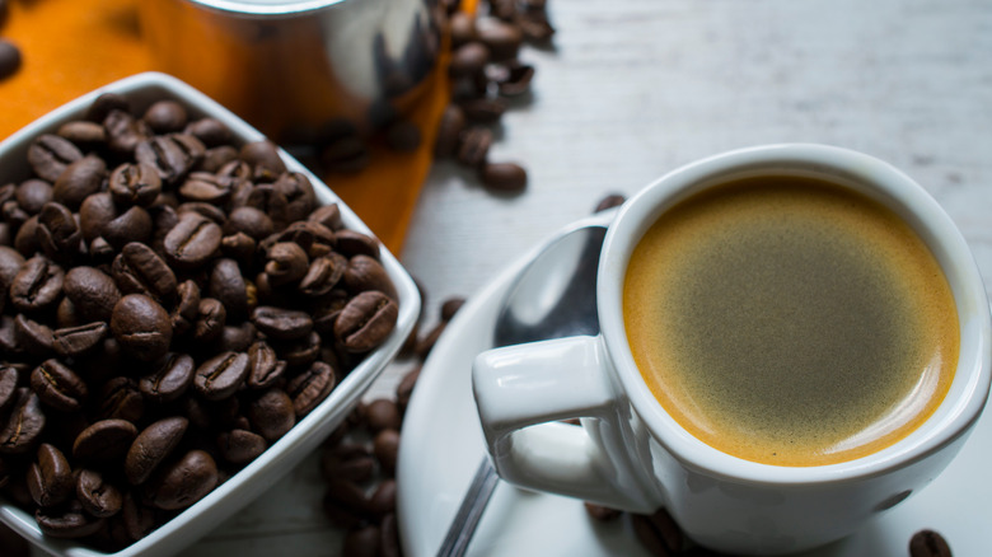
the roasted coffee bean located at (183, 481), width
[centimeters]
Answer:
0.8
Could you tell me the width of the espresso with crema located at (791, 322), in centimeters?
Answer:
5.2
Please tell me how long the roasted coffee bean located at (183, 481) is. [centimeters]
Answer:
1.3
